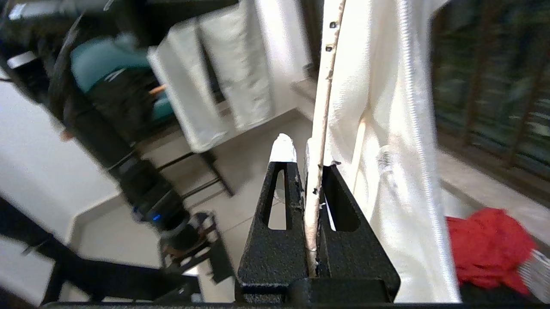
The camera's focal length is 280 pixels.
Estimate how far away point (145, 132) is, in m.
1.090
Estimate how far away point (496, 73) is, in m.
0.701
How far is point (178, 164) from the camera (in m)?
1.834
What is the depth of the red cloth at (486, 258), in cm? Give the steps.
Actual size ≈ 17.0 cm
Endpoints: (483, 287), (494, 208)
Apparent size = sqrt((494 - 483)^2 + (287 - 208)^2) = 80 px
Depth = focal length * actual size / apparent size = 280 * 17.0 / 80 = 59.5 cm
